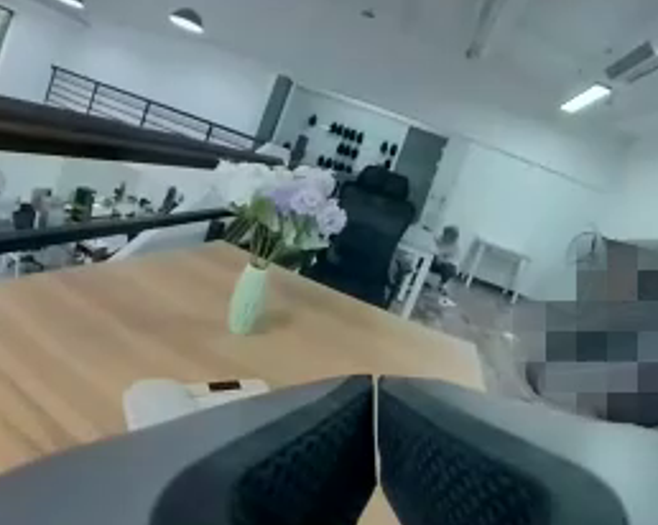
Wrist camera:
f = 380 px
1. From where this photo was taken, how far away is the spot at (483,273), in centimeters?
555.1 centimeters
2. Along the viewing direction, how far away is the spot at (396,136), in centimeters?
556.1 centimeters
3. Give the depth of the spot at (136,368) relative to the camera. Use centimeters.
49.6 centimeters
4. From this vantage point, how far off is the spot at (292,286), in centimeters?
100.6 centimeters
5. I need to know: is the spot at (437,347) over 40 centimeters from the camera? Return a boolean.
True
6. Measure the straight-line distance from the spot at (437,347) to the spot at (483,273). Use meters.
5.049 meters
